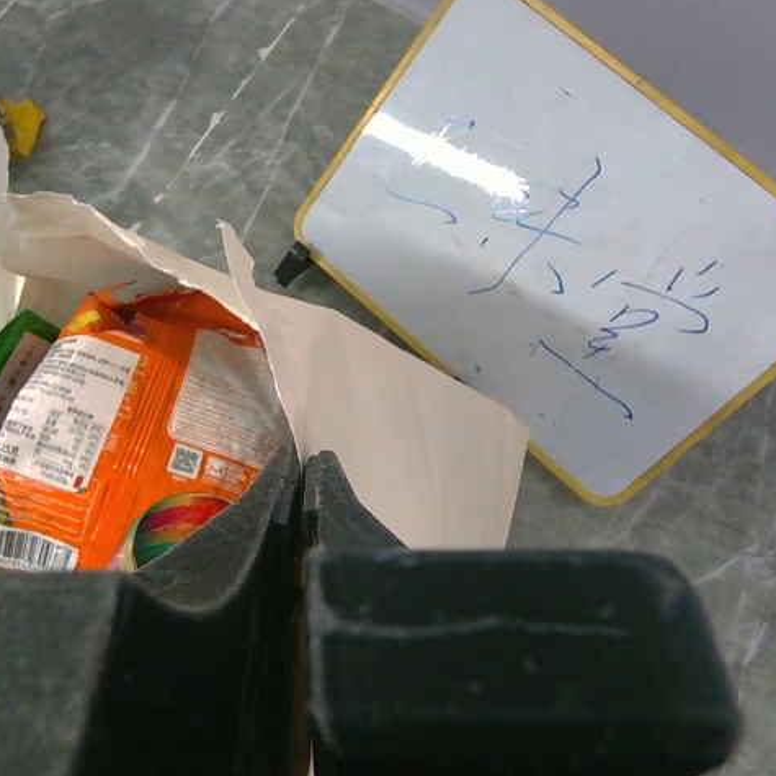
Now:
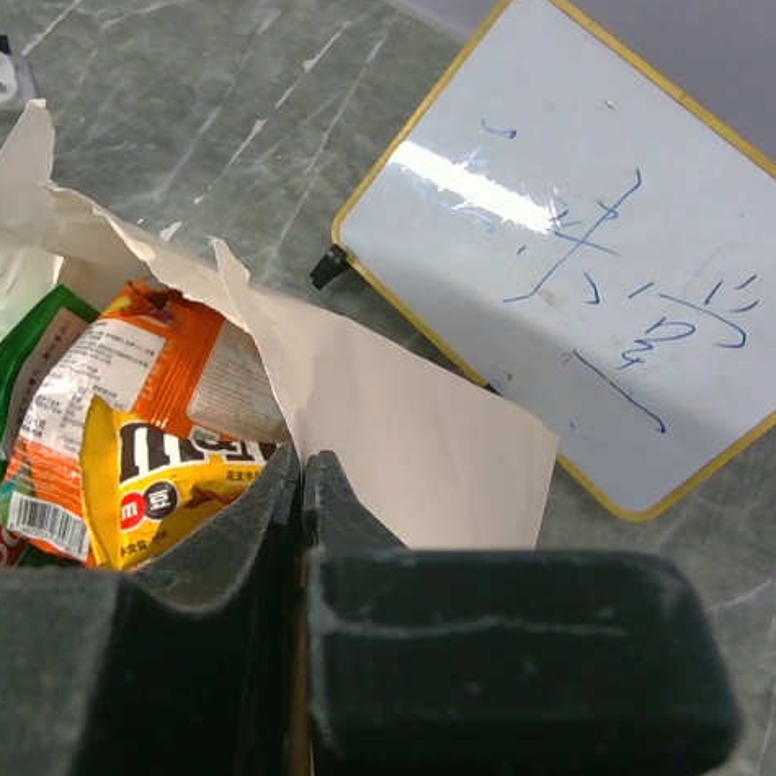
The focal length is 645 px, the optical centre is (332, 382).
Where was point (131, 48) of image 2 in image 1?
[80, 41]
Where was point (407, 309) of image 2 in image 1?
[374, 304]
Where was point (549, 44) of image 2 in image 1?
[505, 31]
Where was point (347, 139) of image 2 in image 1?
[307, 129]
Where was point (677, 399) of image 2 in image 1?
[643, 386]
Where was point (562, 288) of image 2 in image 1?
[527, 278]
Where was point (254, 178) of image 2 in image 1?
[213, 174]
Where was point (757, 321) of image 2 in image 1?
[718, 306]
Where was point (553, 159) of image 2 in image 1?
[512, 149]
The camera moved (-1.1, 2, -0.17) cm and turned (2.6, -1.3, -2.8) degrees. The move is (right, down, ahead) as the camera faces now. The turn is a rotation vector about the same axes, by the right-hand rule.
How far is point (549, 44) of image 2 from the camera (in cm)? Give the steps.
In image 1: (505, 31)
Lens distortion: small
Without the rotation = (505, 31) rotated by (-2.6, 1.3, 2.8) degrees = (533, 75)
Parallax in y = 75 - 44 = 31 px
Pixels from centre = 75 - 382 = -307 px
Depth = (focal length * move down - pixels from centre * move ahead) / parallax = (645 * 2 - (-307) * (-0.17)) / 31 = (1290 - 52.19) / 31 = 1237.81 / 31 = 39.9 cm
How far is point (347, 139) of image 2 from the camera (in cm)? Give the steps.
In image 1: (307, 129)
Lens distortion: small
Without the rotation = (307, 129) rotated by (-2.6, 1.3, 2.8) degrees = (333, 162)
Parallax in y = 162 - 139 = 23 px
Pixels from centre = 162 - 382 = -220 px
Depth = (focal length * move down - pixels from centre * move ahead) / parallax = (645 * 2 - (-220) * (-0.17)) / 23 = (1290 - 37.4) / 23 = 1252.6 / 23 = 54.5 cm
